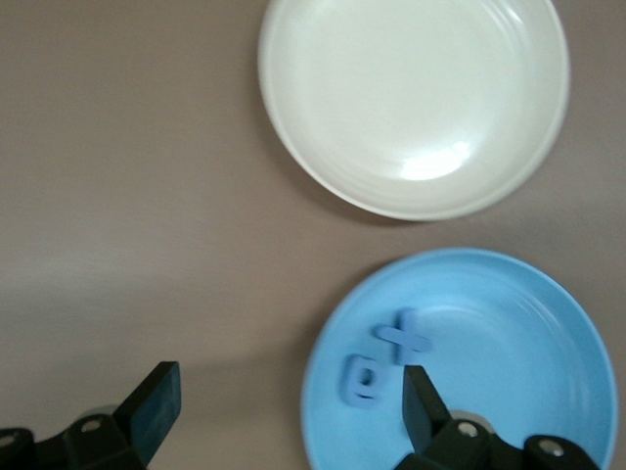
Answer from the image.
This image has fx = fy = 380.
1. After spinning the image half a turn, is the blue plate at (512, 352) on the right-hand side?
No
2. If the robot turns its camera a little to the right, does the blue plate at (512, 352) move toward the middle of the view?
Yes
